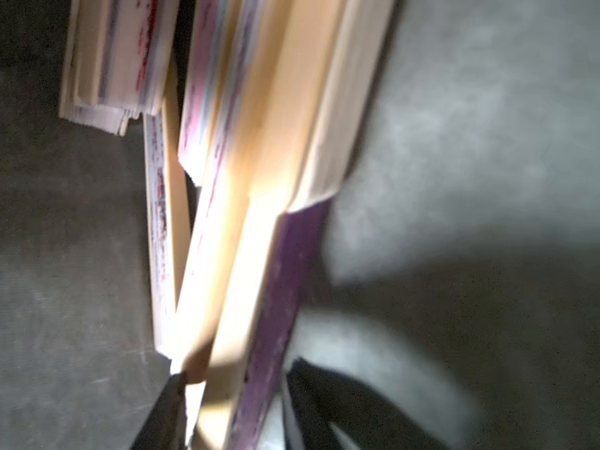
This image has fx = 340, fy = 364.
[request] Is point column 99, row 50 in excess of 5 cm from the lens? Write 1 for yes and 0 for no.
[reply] 1
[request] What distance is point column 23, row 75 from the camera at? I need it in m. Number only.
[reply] 0.144
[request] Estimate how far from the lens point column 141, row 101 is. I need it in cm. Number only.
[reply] 12.0
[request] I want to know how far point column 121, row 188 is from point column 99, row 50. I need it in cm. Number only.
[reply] 7.4
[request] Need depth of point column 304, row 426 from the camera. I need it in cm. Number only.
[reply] 7.8
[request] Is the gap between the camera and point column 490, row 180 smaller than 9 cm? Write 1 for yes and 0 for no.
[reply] 1
